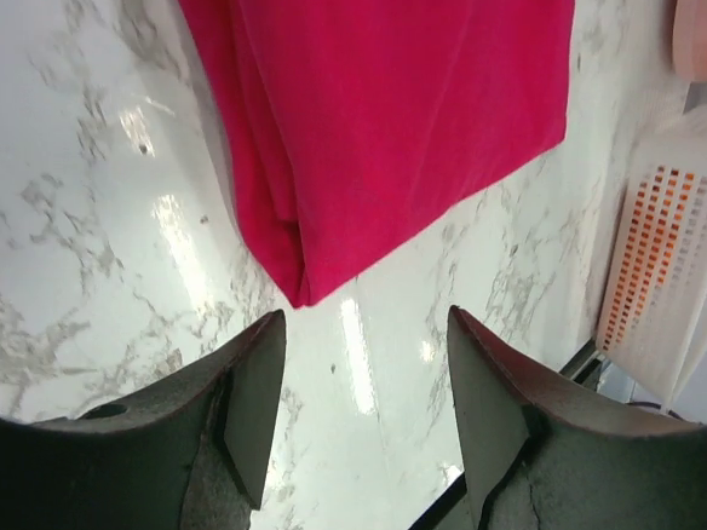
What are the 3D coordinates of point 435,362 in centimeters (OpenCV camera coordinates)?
(6.2, 7.4, 36.1)

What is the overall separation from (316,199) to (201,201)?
4.8 centimetres

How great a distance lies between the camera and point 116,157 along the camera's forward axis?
169 mm

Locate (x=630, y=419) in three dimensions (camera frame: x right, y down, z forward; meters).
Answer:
(0.038, 0.021, 0.064)

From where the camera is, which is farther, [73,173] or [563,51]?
[563,51]

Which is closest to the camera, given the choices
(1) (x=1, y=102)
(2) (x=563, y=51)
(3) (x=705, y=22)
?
(1) (x=1, y=102)

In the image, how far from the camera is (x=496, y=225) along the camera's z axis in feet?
1.156

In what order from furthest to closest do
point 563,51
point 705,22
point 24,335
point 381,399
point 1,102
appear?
point 705,22 > point 381,399 > point 563,51 > point 24,335 > point 1,102

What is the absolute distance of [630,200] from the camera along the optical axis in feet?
1.612

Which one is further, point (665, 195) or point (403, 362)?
point (665, 195)

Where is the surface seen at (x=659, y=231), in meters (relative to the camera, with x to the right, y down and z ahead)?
(0.314, -0.034, 0.473)

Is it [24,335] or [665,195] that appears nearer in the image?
[24,335]

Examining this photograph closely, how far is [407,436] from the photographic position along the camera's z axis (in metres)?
0.373

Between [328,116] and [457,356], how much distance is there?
9.6 cm

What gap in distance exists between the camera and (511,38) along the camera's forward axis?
9.68 inches

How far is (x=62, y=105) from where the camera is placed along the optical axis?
15.3 centimetres

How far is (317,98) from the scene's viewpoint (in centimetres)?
16.5

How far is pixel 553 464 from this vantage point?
0.062 m

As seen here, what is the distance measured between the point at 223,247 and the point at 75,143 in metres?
0.069

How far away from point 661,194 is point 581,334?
195 millimetres

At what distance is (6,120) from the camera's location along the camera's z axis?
0.146 m

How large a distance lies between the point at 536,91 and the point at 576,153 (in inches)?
6.11

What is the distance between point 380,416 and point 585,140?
28.9 centimetres
